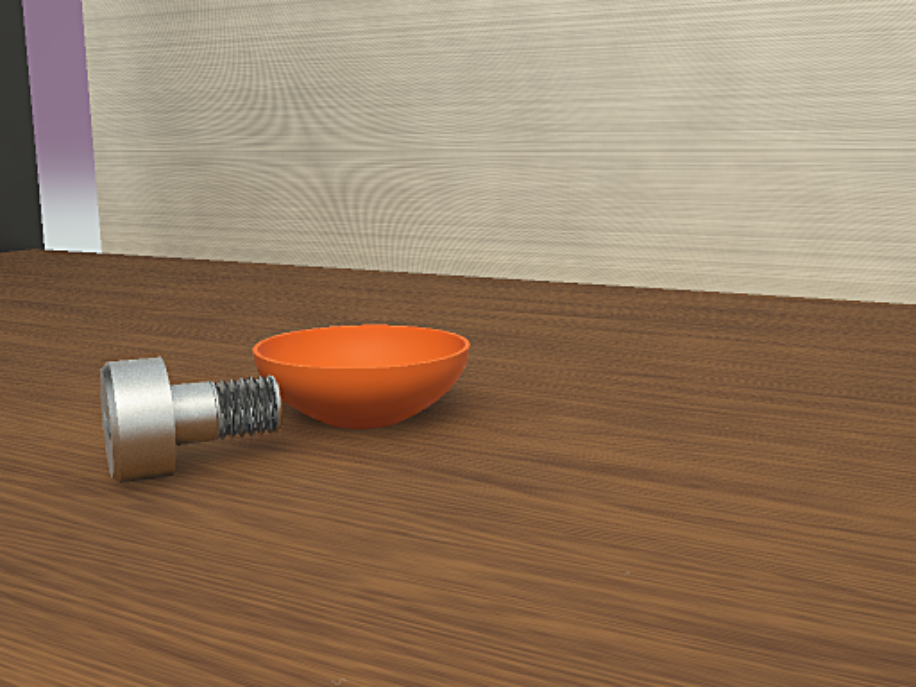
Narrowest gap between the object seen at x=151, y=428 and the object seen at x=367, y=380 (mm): 10 mm
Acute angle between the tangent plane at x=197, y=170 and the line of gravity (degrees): 0 degrees
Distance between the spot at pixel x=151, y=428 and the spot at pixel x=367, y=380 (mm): 75 mm
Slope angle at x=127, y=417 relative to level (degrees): 72 degrees
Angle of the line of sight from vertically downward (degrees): 78 degrees
